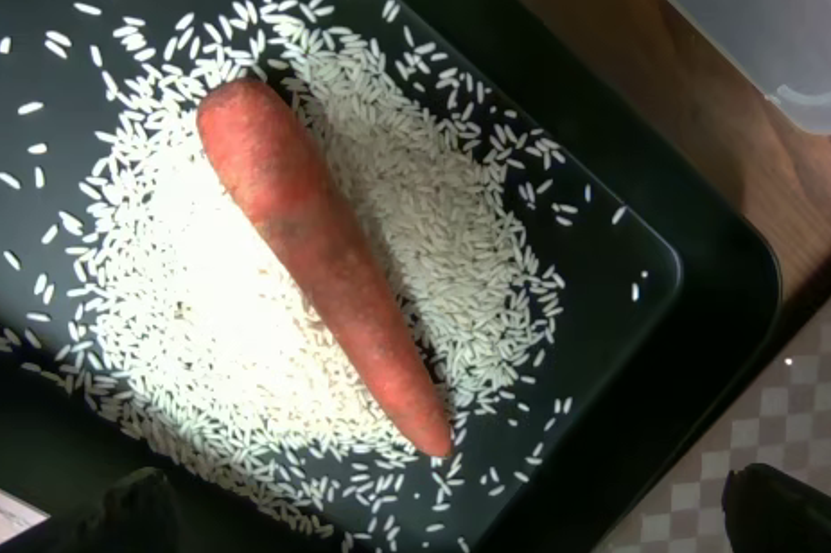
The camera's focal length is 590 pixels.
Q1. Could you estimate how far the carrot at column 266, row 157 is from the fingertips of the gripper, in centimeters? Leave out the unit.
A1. 10.6

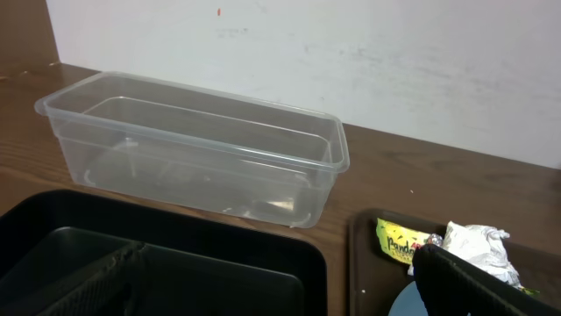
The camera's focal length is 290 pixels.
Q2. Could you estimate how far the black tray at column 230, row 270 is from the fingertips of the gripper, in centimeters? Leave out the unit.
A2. 19.3

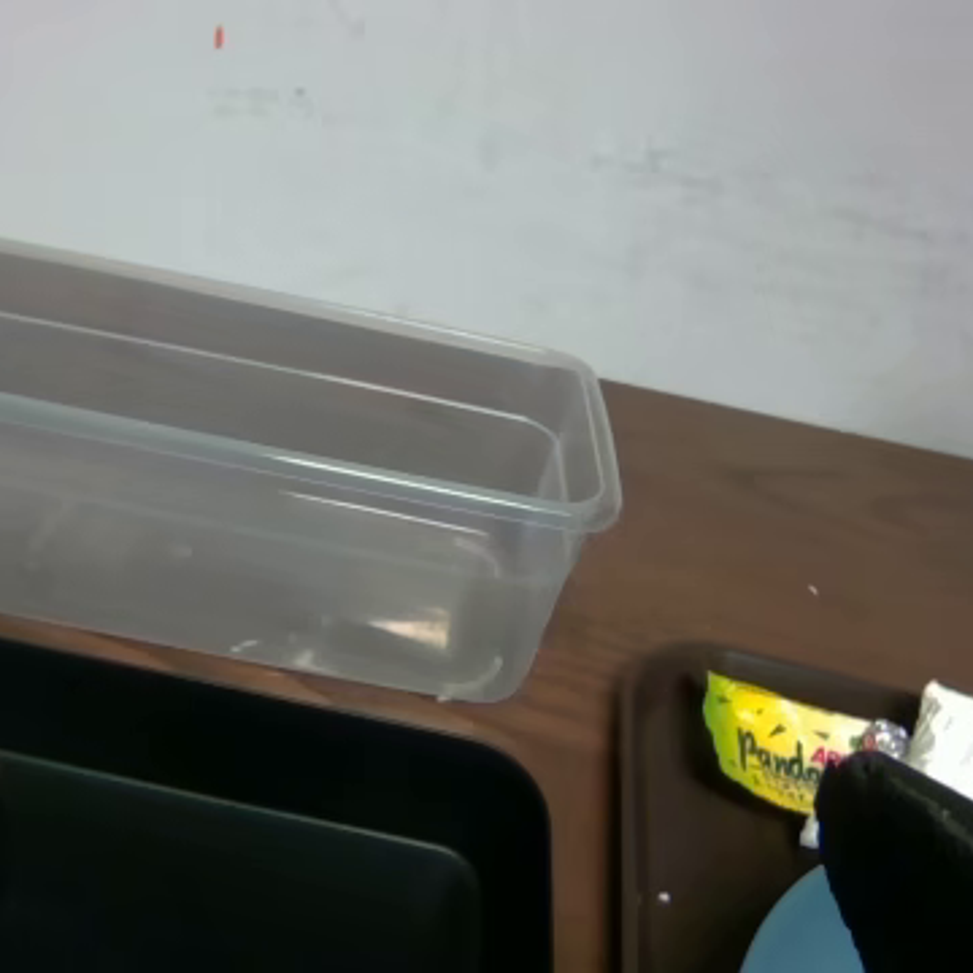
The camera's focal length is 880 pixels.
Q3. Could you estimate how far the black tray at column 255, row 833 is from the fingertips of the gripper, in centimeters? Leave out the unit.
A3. 19.3

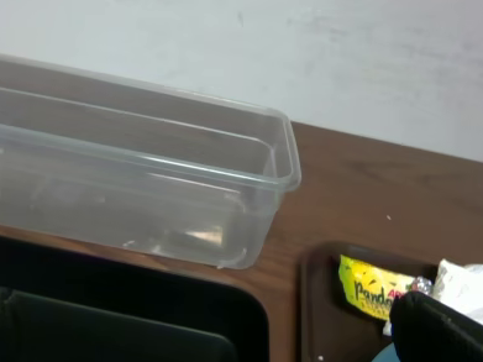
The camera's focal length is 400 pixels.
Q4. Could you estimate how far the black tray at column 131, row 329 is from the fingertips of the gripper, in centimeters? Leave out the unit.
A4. 19.3

